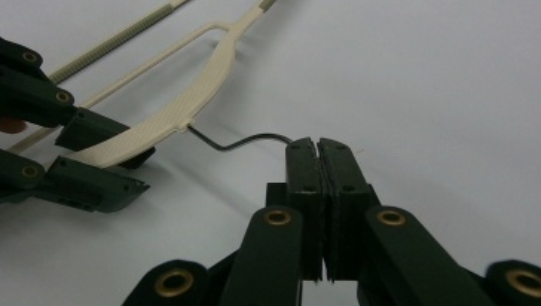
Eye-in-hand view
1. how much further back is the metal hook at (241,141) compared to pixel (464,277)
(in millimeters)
137mm
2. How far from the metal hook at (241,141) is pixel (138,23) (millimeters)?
132mm
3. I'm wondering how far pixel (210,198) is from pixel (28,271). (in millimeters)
89mm
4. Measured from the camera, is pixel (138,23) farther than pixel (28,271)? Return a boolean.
true
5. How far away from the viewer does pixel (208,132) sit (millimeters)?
193mm
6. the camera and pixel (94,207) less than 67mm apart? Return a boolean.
false
